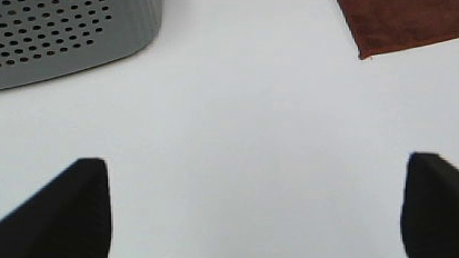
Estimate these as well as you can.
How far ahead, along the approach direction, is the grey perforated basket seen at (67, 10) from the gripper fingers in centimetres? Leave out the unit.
29.4
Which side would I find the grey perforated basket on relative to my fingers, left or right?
left
